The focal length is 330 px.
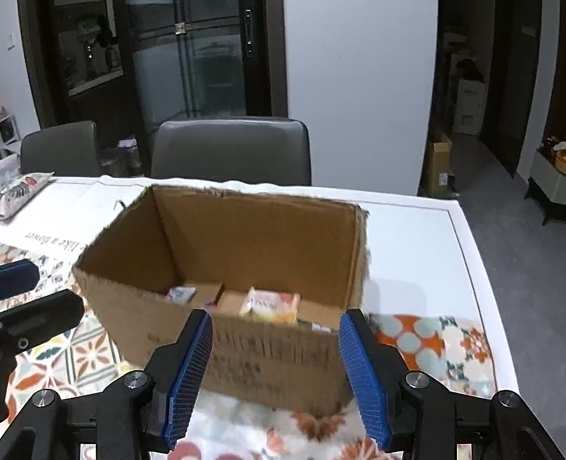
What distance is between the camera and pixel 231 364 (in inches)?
9.36

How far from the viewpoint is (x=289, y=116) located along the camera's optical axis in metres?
1.32

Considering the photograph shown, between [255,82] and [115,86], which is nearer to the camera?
[255,82]

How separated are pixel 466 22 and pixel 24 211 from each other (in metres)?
4.08

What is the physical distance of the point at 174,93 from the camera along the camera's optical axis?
4.779ft

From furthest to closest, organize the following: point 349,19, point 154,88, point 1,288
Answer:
1. point 154,88
2. point 349,19
3. point 1,288

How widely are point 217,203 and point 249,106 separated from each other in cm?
119.6

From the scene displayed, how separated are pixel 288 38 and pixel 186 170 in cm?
77.0

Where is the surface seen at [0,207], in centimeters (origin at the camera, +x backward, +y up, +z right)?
(-56.8, 5.3, -67.6)

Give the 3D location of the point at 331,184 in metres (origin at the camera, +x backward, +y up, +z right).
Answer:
(-1.468, 0.204, 0.221)

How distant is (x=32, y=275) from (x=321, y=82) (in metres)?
1.26

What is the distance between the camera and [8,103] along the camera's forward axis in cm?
147.4

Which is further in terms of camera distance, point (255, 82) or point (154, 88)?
point (154, 88)

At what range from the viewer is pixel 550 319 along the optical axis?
43.33 inches

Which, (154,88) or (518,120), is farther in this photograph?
(518,120)

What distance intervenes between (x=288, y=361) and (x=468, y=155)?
2898 millimetres

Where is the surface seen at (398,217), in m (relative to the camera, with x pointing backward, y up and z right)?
(-0.541, 0.022, 0.198)

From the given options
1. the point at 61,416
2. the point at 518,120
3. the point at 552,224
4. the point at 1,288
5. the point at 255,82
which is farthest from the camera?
the point at 518,120

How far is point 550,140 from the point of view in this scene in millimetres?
1582

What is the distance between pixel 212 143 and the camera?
27.12 inches

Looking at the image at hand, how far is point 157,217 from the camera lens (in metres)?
0.36

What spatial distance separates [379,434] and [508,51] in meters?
3.30

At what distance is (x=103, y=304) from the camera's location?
0.24m
